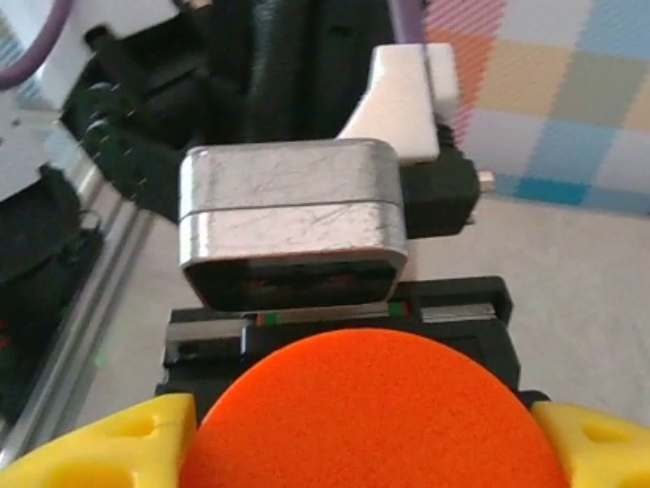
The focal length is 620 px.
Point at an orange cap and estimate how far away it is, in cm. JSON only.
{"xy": [370, 457], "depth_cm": 7.2}
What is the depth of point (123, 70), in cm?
23.9
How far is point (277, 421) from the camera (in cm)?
7.5
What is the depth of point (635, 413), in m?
0.513
